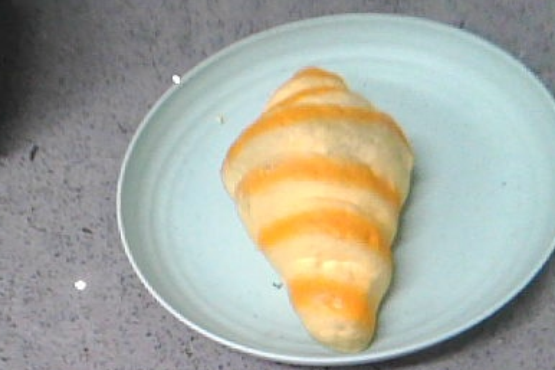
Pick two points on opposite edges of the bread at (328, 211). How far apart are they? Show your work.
Real size: about 7.8 cm
Endpoints: (263, 251), (413, 160)
Size in pixels = sqrt((413 - 263)^2 + (251 - 160)^2) = 175 px
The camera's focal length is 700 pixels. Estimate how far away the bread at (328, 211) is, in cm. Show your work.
Distance from the camera = focal length * real size / size in pixels = 700 * 7.8 / 175 = 31.2 cm
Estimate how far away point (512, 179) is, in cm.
31.6
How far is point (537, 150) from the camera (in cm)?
31.1
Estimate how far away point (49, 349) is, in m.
0.333
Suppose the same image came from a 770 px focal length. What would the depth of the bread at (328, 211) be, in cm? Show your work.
Distance from the camera = focal length * real size / size in pixels = 770 * 7.8 / 175 = 34.3 cm
